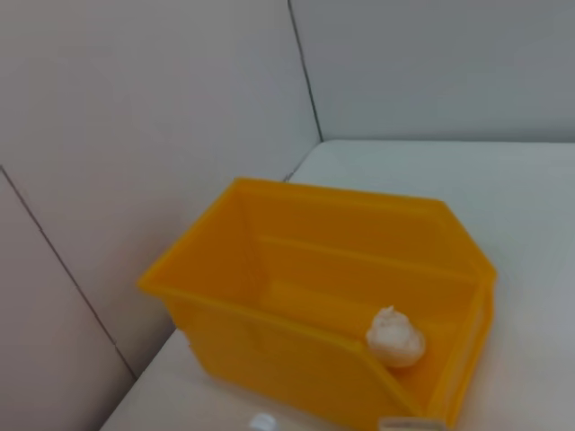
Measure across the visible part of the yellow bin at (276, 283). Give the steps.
True size ≈ 23.3 cm
Edges: (183, 237), (481, 346)
Apparent size = √((481 - 183)² + (346 - 237)²) = 317 px
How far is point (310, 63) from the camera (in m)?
0.684
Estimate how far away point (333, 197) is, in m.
0.424
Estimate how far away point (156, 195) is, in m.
0.507
